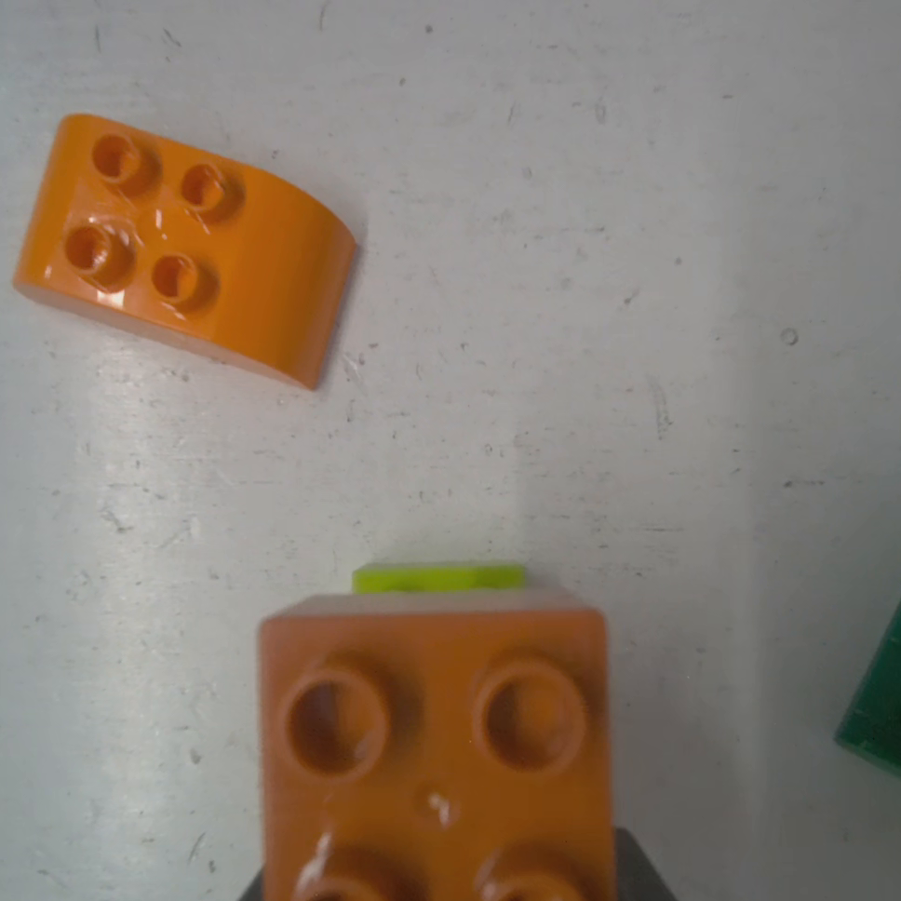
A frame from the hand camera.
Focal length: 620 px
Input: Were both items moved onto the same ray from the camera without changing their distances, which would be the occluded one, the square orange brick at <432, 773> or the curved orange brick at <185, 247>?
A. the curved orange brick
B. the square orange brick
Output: A
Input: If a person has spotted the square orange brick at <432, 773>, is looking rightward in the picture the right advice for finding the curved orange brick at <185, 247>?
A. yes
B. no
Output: B
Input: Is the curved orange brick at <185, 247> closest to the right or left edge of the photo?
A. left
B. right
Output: A
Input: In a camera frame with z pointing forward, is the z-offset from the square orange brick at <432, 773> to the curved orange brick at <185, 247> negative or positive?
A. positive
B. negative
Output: A
